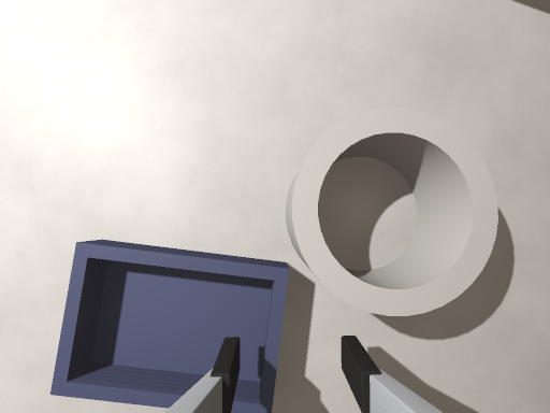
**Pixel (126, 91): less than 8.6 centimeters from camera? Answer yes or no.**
no

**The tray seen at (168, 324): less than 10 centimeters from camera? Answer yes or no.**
no

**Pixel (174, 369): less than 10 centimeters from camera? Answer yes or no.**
no

